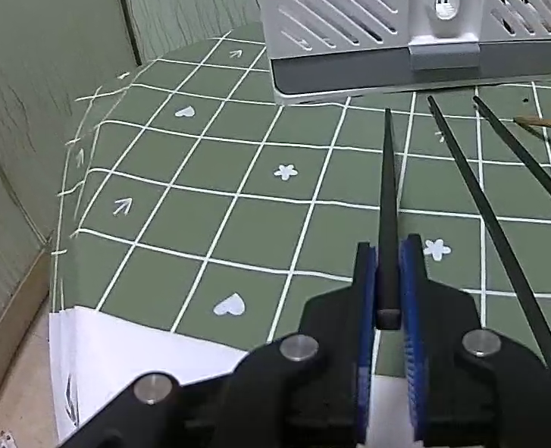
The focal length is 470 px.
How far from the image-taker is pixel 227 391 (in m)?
0.07

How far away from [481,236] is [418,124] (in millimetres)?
106

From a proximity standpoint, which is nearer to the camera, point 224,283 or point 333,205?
point 224,283

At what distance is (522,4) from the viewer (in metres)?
0.27

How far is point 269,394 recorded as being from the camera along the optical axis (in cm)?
7.4

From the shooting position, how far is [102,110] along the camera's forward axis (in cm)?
37.6

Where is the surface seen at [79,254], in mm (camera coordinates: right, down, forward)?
(-121, 22, 269)

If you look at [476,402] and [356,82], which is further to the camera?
[356,82]

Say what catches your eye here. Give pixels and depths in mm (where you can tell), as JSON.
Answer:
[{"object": "black chopstick", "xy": [387, 186]}, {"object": "table", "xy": [201, 186], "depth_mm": 293}]

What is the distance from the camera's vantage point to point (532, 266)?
0.698ft

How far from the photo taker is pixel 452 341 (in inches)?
3.27

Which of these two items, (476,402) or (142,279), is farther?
(142,279)

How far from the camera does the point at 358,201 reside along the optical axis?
0.866 feet

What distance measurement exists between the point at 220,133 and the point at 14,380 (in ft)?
2.28

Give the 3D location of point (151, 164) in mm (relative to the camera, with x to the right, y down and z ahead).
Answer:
(-87, -38, 314)

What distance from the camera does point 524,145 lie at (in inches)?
10.69

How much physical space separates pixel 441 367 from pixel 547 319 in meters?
0.15

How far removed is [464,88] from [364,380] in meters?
0.31
